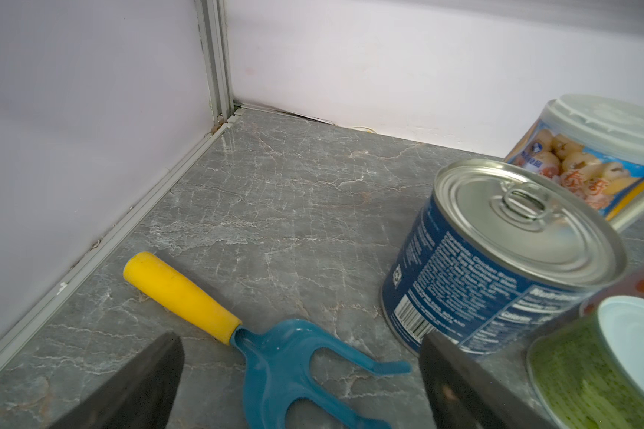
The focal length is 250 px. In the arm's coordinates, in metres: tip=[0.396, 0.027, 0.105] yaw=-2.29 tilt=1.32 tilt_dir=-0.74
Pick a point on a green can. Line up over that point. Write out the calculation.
Green can: at (589, 363)
Going straight down, the gripper lands at: (287, 406)
Offset right in the image ≈ 0.172 m
Offset up in the image ≈ 0.012 m
Image right, in the arm's axes = (cos(yaw), sin(yaw)) = (cos(-2.29), sin(-2.29)) = (-0.659, -0.752)
Image up, in the arm's axes = (-sin(yaw), cos(yaw)) = (0.752, -0.659)
Move = offset right * image right + offset up * image up = 0.172 * (-0.659, -0.752) + 0.012 * (0.752, -0.659) = (-0.104, -0.137) m
Goal = tip + move = (0.396, 0.027) + (-0.104, -0.137) = (0.292, -0.110) m
Length of the move = sqrt((-0.104)^2 + (-0.137)^2) = 0.172 m
Lined up to begin with (within 0.02 m)? 0.172 >= 0.02, so no
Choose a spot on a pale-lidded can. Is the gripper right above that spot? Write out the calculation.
Pale-lidded can: at (510, 250)
Going straight down, the gripper lands at: (287, 406)
Offset right in the image ≈ 0.097 m
Offset up in the image ≈ 0.035 m
Image right, in the arm's axes = (cos(yaw), sin(yaw)) = (cos(-2.29), sin(-2.29)) = (-0.659, -0.752)
Image up, in the arm's axes = (-sin(yaw), cos(yaw)) = (0.752, -0.659)
Move = offset right * image right + offset up * image up = 0.097 * (-0.659, -0.752) + 0.035 * (0.752, -0.659) = (-0.038, -0.096) m
Goal = tip + move = (0.396, 0.027) + (-0.038, -0.096) = (0.358, -0.069) m
Length of the move = sqrt((-0.038)^2 + (-0.096)^2) = 0.103 m
Lined up (within 0.02 m)? 0.103 >= 0.02, so no
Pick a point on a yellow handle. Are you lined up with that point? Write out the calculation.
Yellow handle: at (149, 273)
Going straight down, the gripper lands at: (287, 406)
Offset right in the image ≈ -0.108 m
Offset up in the image ≈ 0.073 m
Image right, in the arm's axes = (cos(yaw), sin(yaw)) = (cos(-2.29), sin(-2.29)) = (-0.659, -0.752)
Image up, in the arm's axes = (-sin(yaw), cos(yaw)) = (0.752, -0.659)
Move = offset right * image right + offset up * image up = -0.108 * (-0.659, -0.752) + 0.073 * (0.752, -0.659) = (0.126, 0.033) m
Goal = tip + move = (0.396, 0.027) + (0.126, 0.033) = (0.522, 0.060) m
Length of the move = sqrt(0.126^2 + 0.033^2) = 0.130 m
Lined up (within 0.02 m)? 0.130 >= 0.02, so no
